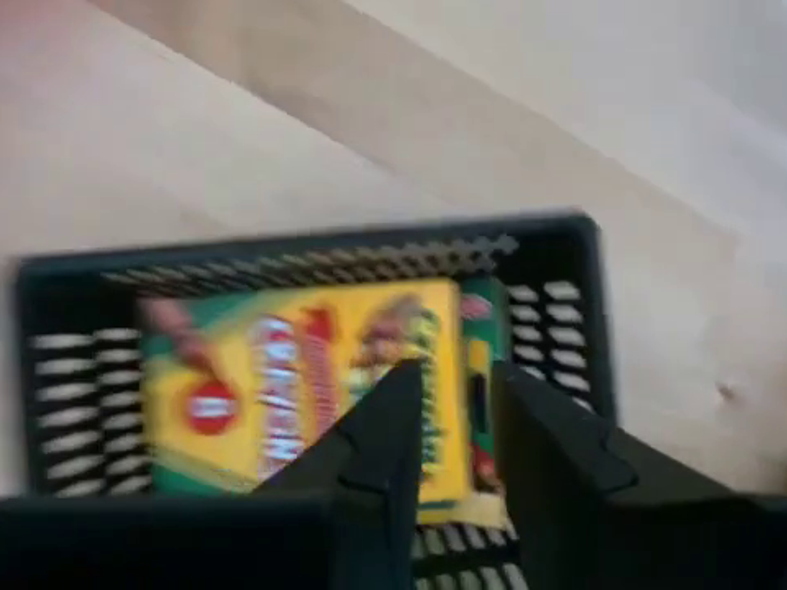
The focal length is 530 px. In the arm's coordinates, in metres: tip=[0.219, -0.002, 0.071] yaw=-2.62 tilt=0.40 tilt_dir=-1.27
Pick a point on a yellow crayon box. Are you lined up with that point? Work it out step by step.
Yellow crayon box: pixel (268, 359)
Spot straight below the gripper: (419, 349)
Error right in the picture ≈ -0.050 m
Error up in the picture ≈ -0.001 m
Picture right, in the arm's axes = (cos(yaw), sin(yaw)) = (cos(-2.62), sin(-2.62)) = (-0.867, -0.498)
Picture up, in the arm's axes = (-sin(yaw), cos(yaw)) = (0.498, -0.867)
Move = error right * picture right + error up * picture up = -0.050 * (-0.867, -0.498) + (-0.001) * (0.498, -0.867) = (0.043, 0.026) m
Goal = tip + move = (0.219, -0.002) + (0.043, 0.026) = (0.262, 0.024) m
Length of the move = sqrt(0.043^2 + 0.026^2) = 0.050 m
Lined up (within 0.02 m)? 0.050 >= 0.02, so no
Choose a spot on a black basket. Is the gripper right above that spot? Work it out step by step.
Black basket: pixel (77, 289)
Spot straight below the gripper: (419, 349)
Error right in the picture ≈ -0.096 m
Error up in the picture ≈ 0.019 m
Picture right, in the arm's axes = (cos(yaw), sin(yaw)) = (cos(-2.62), sin(-2.62)) = (-0.867, -0.498)
Picture up, in the arm's axes = (-sin(yaw), cos(yaw)) = (0.498, -0.867)
Move = error right * picture right + error up * picture up = -0.096 * (-0.867, -0.498) + 0.019 * (0.498, -0.867) = (0.093, 0.031) m
Goal = tip + move = (0.219, -0.002) + (0.093, 0.031) = (0.312, 0.029) m
Length of the move = sqrt(0.093^2 + 0.031^2) = 0.098 m
Lined up (within 0.02 m)? 0.098 >= 0.02, so no
